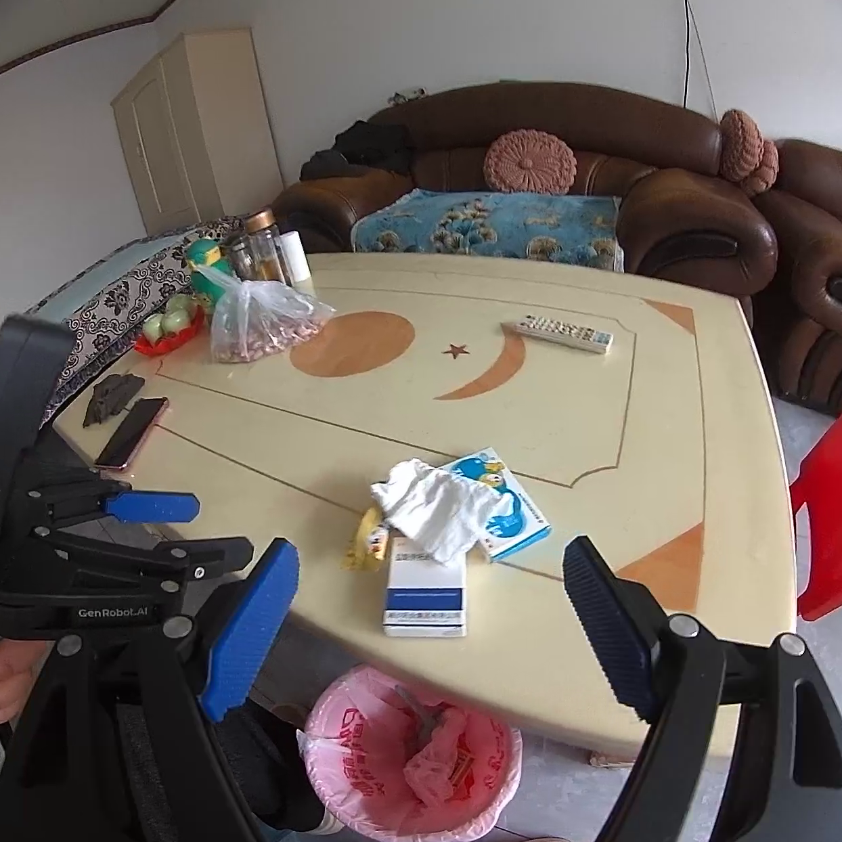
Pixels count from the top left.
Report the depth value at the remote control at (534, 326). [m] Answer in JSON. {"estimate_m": 0.576}
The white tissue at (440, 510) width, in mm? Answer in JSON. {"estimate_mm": 66}
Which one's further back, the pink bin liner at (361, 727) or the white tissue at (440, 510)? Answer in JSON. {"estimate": "pink bin liner"}
